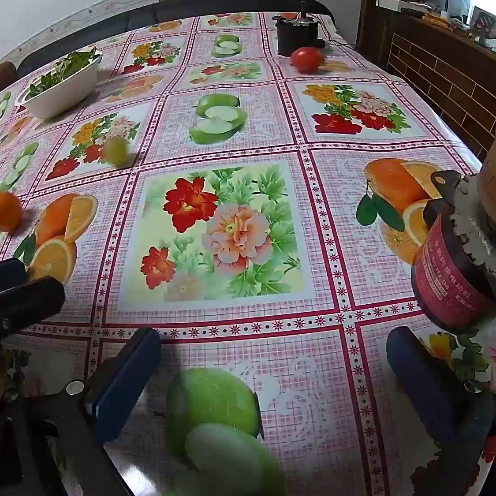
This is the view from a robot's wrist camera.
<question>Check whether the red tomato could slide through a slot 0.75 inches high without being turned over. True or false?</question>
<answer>False.</answer>
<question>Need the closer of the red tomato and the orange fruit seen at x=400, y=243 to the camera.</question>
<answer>orange fruit</answer>
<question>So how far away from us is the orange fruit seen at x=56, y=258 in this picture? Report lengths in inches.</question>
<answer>5.3</answer>
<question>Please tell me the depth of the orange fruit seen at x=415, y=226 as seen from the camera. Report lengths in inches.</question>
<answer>5.8</answer>
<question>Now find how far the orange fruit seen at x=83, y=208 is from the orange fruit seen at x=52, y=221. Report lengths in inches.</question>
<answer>1.2</answer>
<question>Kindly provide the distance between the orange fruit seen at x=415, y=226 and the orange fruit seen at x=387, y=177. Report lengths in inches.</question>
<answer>1.6</answer>
